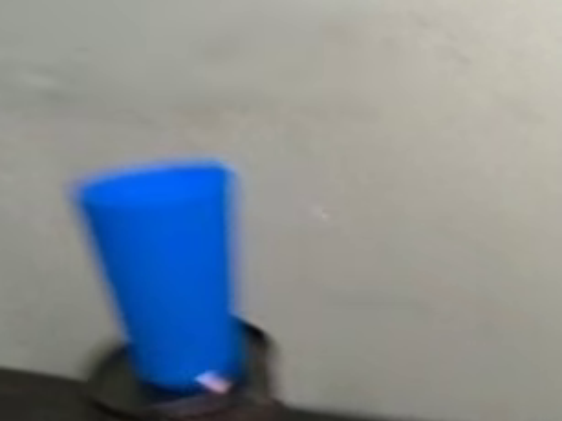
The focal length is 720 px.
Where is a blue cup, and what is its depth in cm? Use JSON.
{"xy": [158, 218], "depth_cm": 26.0}
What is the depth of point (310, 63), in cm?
64.3
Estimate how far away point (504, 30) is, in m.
0.568
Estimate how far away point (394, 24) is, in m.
0.600
